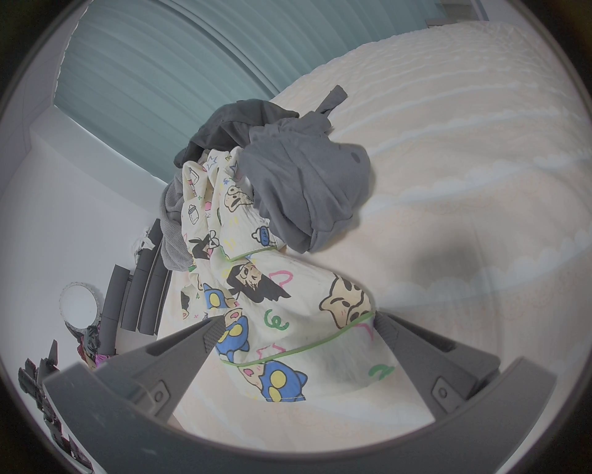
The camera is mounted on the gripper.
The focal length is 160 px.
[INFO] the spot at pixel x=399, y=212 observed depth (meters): 0.106
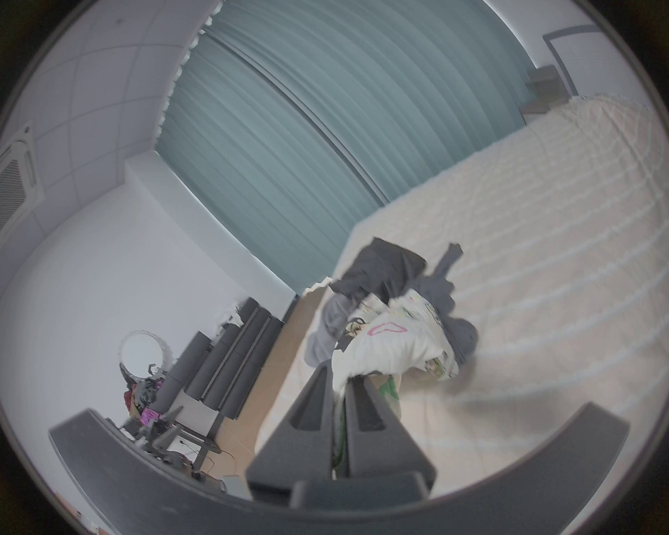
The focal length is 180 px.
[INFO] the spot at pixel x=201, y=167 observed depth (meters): 1.546
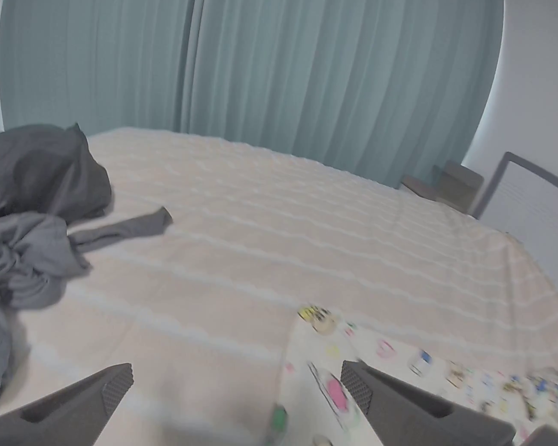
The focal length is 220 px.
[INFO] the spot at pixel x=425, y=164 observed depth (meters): 1.388
